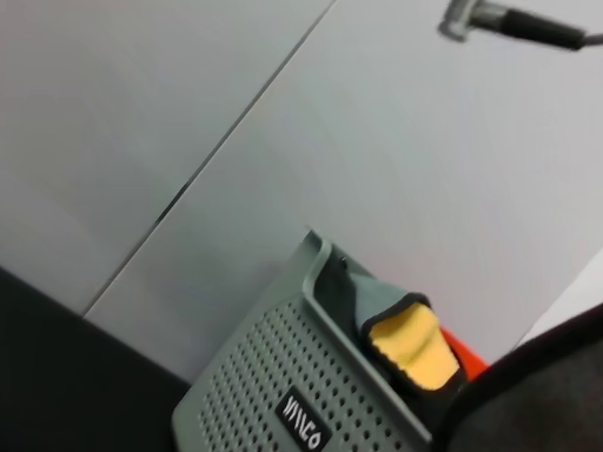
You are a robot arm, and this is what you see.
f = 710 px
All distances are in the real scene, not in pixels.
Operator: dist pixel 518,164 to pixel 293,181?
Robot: 0.234 m
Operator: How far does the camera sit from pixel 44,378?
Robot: 0.506 m
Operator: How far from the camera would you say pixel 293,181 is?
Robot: 0.666 m
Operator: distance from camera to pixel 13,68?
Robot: 0.584 m
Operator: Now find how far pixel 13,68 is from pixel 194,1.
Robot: 0.156 m
